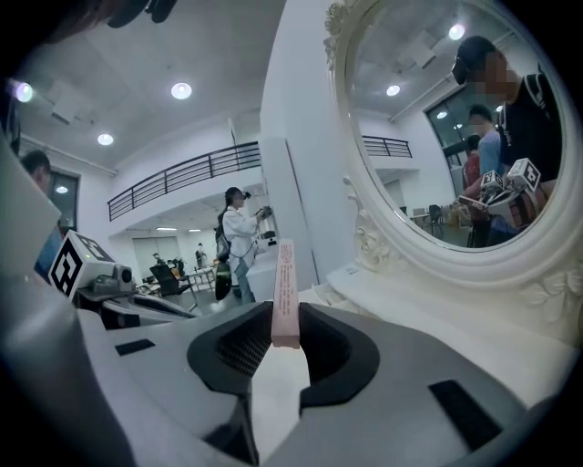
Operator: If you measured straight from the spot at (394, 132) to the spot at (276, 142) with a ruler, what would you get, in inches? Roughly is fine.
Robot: Measured point to point, the spot at (394, 132) and the spot at (276, 142) are 197 inches apart.
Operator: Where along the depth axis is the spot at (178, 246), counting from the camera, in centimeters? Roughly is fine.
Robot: From the lens, the spot at (178, 246) is about 411 centimeters away.
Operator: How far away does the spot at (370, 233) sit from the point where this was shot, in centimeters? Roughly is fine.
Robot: Seen from the camera, the spot at (370, 233) lies at a depth of 38 centimeters.
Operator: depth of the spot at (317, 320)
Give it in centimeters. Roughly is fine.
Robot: The spot at (317, 320) has a depth from the camera of 8 centimeters.
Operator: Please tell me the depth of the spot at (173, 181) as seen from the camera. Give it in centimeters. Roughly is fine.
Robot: The camera is separated from the spot at (173, 181) by 304 centimeters.
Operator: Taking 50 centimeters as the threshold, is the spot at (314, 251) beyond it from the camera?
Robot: Yes
